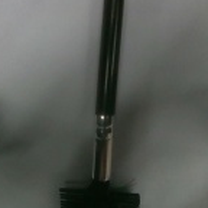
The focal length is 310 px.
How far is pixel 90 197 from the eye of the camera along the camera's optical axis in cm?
10.3

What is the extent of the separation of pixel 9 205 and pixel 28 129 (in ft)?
0.090

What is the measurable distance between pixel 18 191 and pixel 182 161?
0.055m

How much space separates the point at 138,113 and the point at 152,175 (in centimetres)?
2.2

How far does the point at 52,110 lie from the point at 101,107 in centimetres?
1.5

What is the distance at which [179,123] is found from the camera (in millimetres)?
102

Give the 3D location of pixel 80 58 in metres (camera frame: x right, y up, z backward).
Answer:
(-0.007, 0.014, -0.095)

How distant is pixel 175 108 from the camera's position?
0.101 m

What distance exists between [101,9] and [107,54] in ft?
0.044

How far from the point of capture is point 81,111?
0.324 ft

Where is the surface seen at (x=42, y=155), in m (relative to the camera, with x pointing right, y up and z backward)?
(-0.020, -0.016, -0.100)

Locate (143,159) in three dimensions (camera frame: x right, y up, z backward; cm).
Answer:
(1.3, -1.8, -10.4)

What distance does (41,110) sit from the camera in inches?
3.83

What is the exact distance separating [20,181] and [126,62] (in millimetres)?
51

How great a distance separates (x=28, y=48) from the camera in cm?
9.3

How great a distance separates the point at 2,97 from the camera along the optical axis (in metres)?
0.095

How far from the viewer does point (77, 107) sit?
9.8 cm

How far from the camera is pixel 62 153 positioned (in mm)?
101
